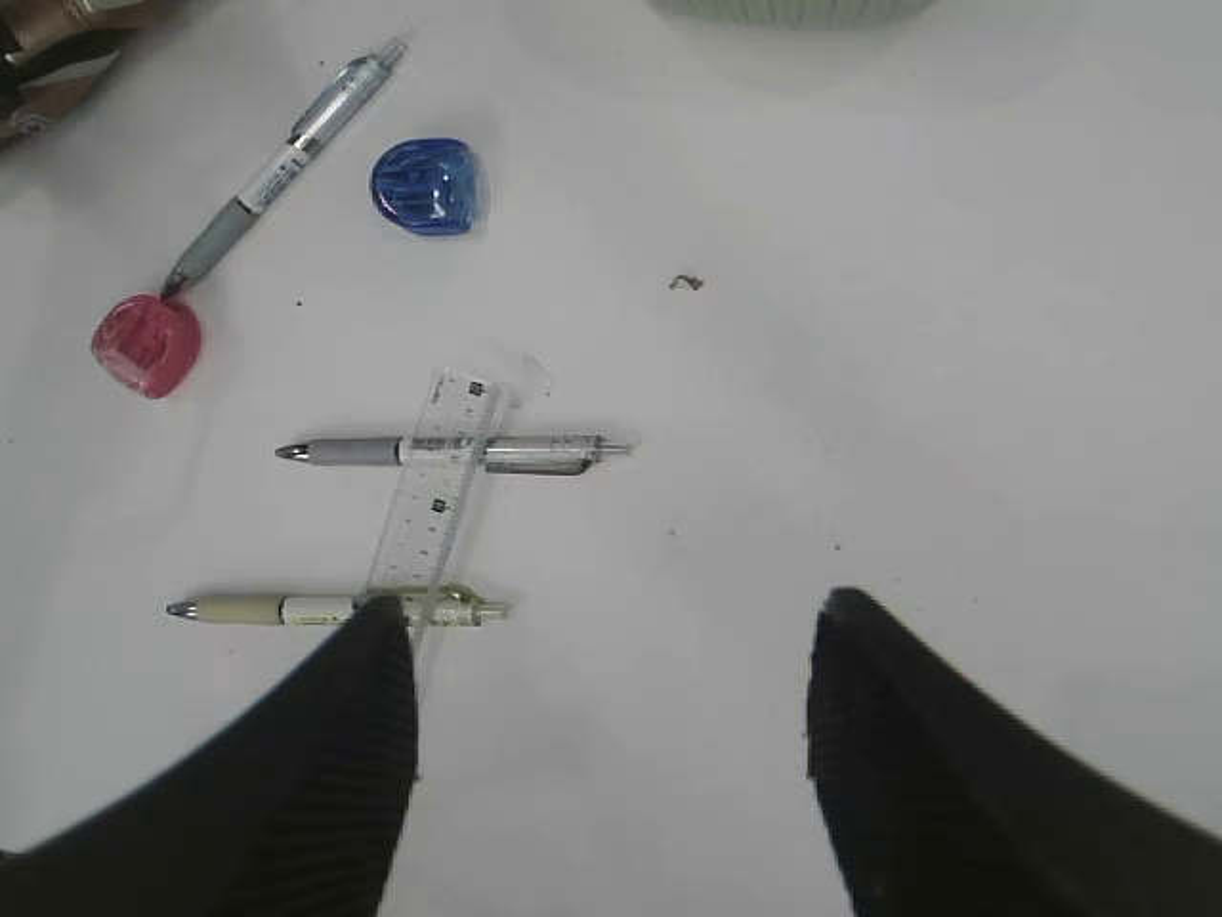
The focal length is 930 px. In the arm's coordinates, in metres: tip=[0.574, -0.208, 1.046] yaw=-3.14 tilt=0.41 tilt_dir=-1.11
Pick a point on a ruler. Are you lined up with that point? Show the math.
Ruler: pixel (434, 501)
Where the gripper would land: (715, 446)
Offset right in the picture ≈ -0.113 m
Offset up in the picture ≈ -0.023 m
Picture right, in the arm's axes = (cos(yaw), sin(yaw)) = (cos(-3.14), sin(-3.14)) = (-1.000, -0.002)
Picture up, in the arm's axes = (-sin(yaw), cos(yaw)) = (0.002, -1.000)
Move = offset right · picture right + offset up · picture up = -0.113 · (-1.000, -0.002) + (-0.023) · (0.002, -1.000) = (0.113, 0.023) m
Target = tip + move = (0.574, -0.208) + (0.113, 0.023) = (0.687, -0.185) m
Distance to move = √(0.113² + 0.023²) = 0.115 m
Lined up (within 0.02 m)? 0.115 ≥ 0.02, so no
